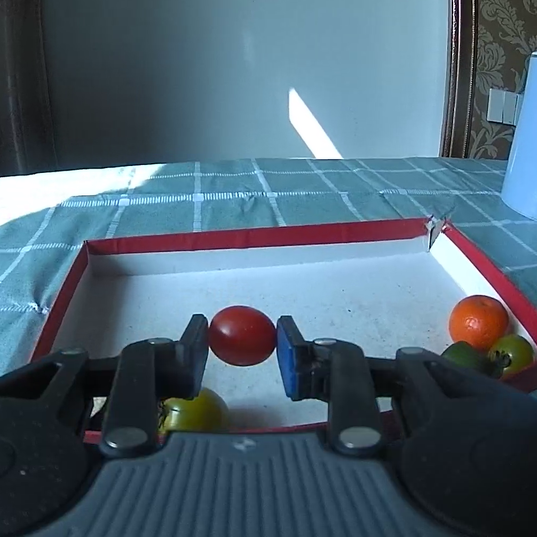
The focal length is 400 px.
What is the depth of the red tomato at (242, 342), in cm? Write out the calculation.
True size ≈ 2.2 cm
Edge pixels: (242, 305), (242, 366)
Size in pixels = 366 - 305 = 61 px
Depth = focal length × true size / size in pixels = 400 × 2.2 / 61 = 14.4 cm
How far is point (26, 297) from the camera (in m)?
0.28
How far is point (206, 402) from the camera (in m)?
0.17
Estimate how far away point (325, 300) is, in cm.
28.9
